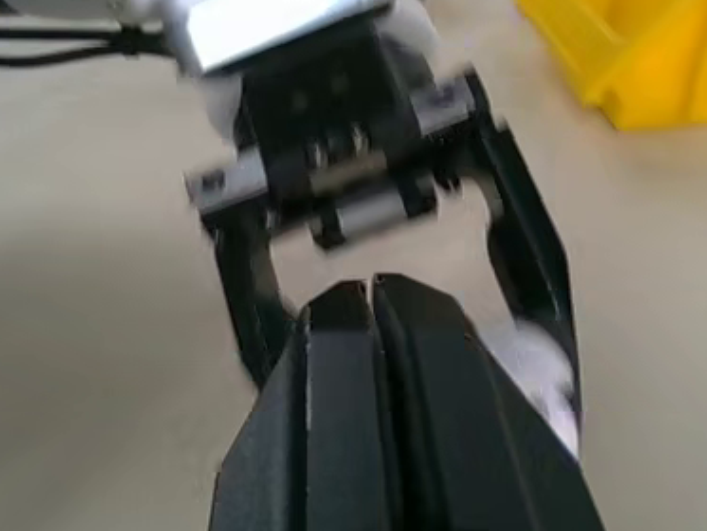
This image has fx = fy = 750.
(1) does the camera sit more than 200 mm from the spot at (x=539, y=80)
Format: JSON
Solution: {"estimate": true}
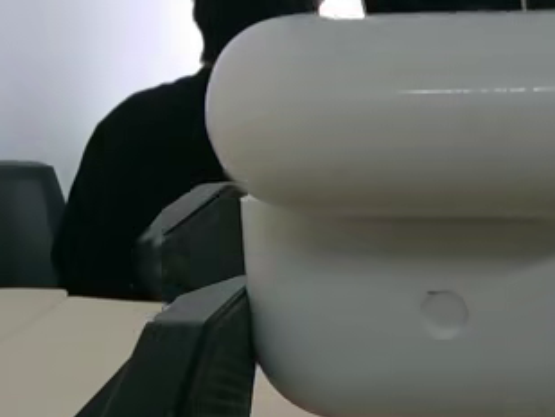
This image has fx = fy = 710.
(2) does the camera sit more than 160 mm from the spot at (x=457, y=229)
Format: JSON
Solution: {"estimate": false}
